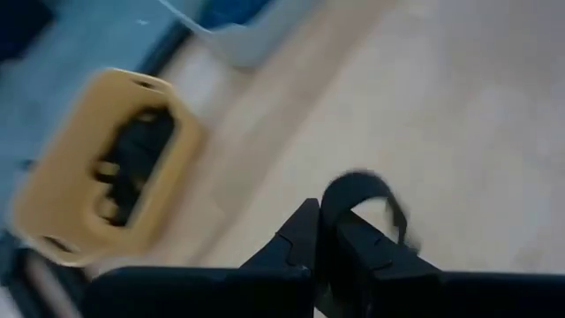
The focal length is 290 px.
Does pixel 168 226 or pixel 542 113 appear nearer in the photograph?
pixel 542 113

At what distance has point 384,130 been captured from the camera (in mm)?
298

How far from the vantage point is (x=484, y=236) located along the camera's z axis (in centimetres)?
24.6

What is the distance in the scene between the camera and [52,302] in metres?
0.33

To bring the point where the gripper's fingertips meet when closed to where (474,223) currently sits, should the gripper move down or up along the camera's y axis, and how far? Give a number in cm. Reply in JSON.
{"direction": "down", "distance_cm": 3.6}

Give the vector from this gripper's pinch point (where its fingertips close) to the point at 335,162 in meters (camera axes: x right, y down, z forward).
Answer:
(0.042, -0.019, 0.192)

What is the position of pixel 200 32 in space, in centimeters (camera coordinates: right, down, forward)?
(-9.6, -14.9, 32.5)

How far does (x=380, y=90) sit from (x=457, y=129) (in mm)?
87

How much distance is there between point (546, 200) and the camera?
0.24 m

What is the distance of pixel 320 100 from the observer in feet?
1.08

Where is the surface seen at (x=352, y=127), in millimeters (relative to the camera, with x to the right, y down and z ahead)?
(73, -37, 308)

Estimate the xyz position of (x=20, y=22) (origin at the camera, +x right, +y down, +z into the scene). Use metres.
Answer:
(-1.842, -0.973, 1.980)

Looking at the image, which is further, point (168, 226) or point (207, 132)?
point (207, 132)

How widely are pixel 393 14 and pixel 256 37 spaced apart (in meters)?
0.17

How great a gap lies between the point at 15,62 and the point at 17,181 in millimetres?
955

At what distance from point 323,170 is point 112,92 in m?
0.28

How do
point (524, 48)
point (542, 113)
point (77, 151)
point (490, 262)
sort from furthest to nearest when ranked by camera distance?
point (77, 151) > point (524, 48) > point (542, 113) > point (490, 262)

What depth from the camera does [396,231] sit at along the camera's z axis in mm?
266

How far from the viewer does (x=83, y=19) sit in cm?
194.0

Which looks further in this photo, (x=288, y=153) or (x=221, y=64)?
(x=221, y=64)

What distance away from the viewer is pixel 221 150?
34.1 cm

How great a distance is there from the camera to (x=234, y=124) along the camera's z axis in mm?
347

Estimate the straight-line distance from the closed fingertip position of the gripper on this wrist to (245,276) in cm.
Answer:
7.7

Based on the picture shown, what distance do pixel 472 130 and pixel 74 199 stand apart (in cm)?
45.3

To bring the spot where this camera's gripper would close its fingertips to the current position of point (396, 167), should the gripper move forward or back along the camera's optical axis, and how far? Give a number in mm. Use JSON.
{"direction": "forward", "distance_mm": 173}

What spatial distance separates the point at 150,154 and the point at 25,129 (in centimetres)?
198.9

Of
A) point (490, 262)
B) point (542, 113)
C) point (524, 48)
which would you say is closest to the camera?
point (490, 262)
